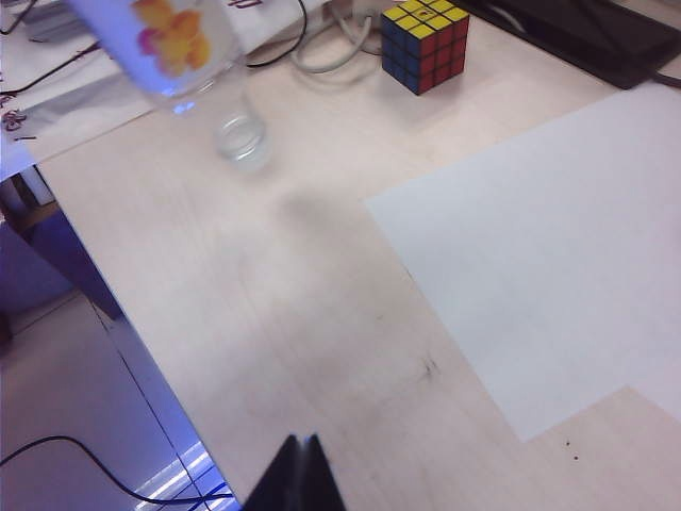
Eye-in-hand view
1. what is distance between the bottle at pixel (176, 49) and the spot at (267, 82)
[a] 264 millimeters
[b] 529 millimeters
[a] 264 millimeters
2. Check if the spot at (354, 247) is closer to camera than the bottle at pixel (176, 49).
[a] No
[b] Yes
[a] No
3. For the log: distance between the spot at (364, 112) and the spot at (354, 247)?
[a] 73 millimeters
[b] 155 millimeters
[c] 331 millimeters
[b] 155 millimeters
